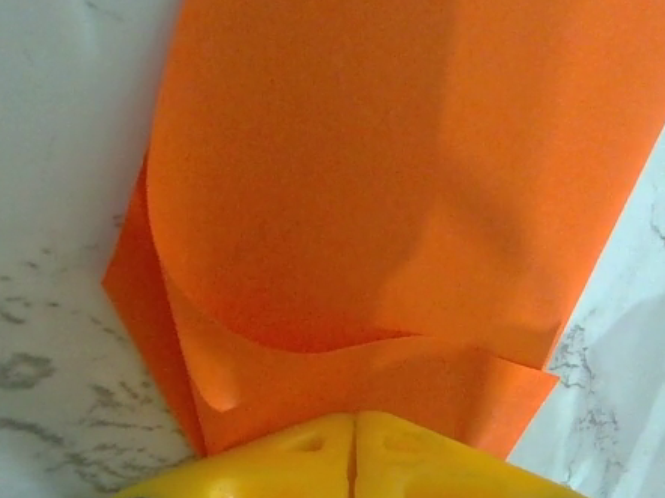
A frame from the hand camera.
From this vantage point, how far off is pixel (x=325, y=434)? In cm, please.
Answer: Pixel (x=325, y=434) sits about 8.0 centimetres away.
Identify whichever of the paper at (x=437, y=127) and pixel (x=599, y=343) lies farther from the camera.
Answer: Farther: pixel (x=599, y=343)
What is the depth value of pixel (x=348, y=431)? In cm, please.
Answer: 8.1 centimetres, roughly.
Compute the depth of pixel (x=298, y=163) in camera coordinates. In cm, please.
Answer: Close to 6.8 centimetres.
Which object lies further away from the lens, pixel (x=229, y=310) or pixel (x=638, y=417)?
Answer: Pixel (x=638, y=417), I'd say.
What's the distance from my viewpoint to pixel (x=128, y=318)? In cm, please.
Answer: 6.1 centimetres.
